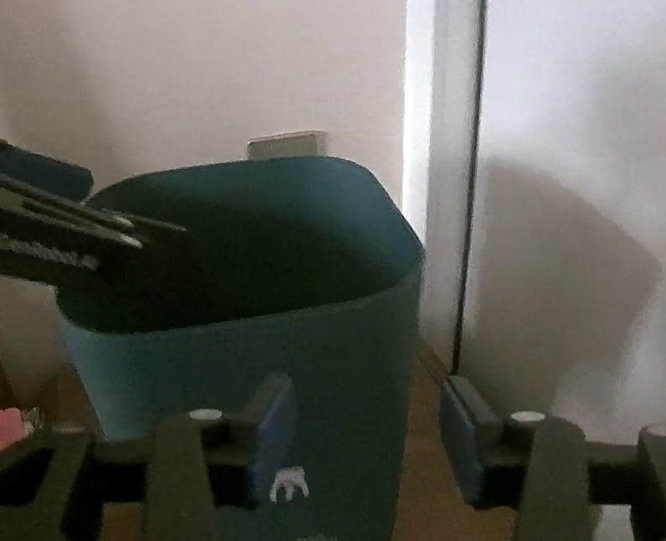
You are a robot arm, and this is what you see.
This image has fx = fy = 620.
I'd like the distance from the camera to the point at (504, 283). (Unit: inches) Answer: About 25.9 in from the camera.
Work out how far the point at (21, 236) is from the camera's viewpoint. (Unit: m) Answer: Roughly 0.153 m from the viewpoint.
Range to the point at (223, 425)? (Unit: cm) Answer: Close to 9.7 cm.
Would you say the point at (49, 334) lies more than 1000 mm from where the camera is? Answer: no
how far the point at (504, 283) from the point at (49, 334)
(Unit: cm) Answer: Close to 53.5 cm.
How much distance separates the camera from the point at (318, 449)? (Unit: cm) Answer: About 37.4 cm.
